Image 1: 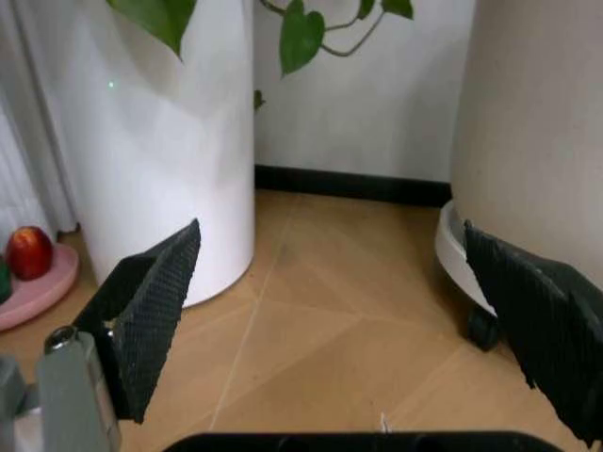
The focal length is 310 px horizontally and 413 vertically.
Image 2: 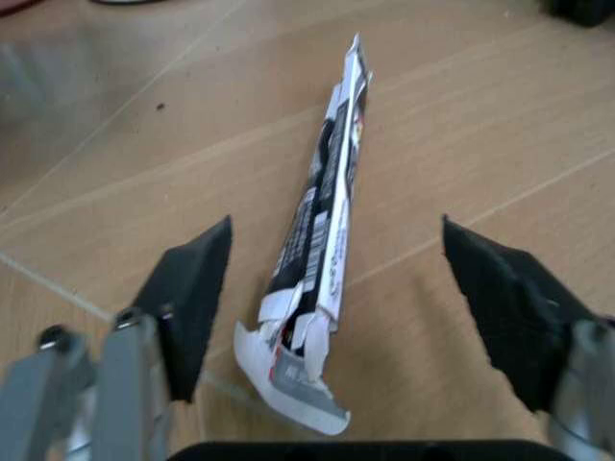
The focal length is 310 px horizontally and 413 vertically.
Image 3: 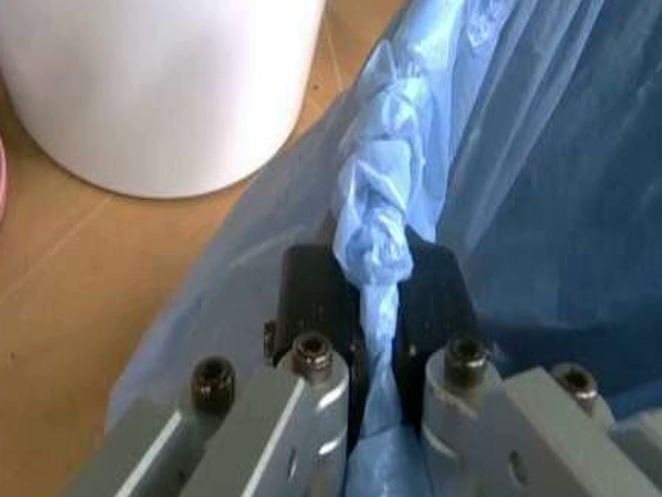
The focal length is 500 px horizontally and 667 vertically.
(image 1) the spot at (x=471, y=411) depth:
0.45 m.
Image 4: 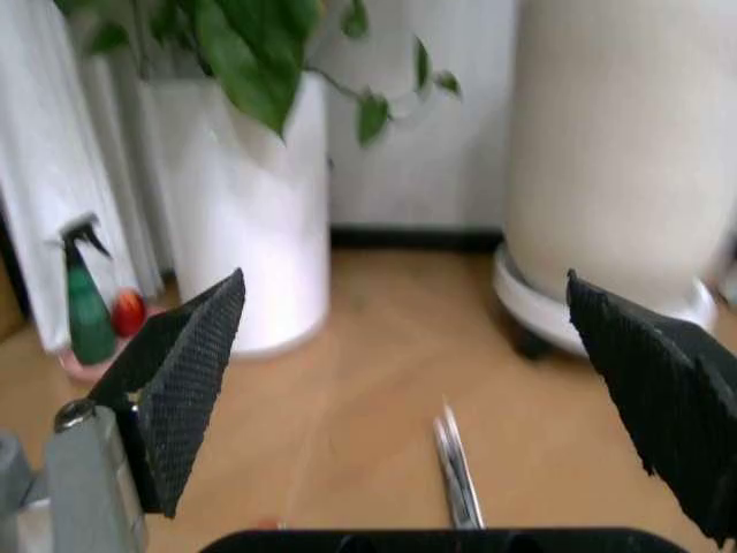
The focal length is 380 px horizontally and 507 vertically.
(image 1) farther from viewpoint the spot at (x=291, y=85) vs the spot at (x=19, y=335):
The spot at (x=291, y=85).
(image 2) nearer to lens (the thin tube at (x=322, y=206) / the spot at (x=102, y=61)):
The thin tube at (x=322, y=206).
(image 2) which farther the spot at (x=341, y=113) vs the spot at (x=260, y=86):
The spot at (x=260, y=86).
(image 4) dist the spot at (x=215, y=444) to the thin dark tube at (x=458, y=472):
0.39 m.
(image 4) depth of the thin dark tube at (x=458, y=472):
0.53 m.
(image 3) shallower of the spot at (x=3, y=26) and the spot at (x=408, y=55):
The spot at (x=408, y=55).
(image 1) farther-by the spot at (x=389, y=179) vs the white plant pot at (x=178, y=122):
0.46 m.
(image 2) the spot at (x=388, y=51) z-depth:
0.34 m.
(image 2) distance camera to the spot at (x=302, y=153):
0.26 m.
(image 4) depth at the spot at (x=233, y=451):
0.61 m.
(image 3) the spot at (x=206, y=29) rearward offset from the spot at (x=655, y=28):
0.22 m.
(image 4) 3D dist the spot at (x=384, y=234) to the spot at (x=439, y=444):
0.69 m.
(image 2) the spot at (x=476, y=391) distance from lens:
0.15 m.
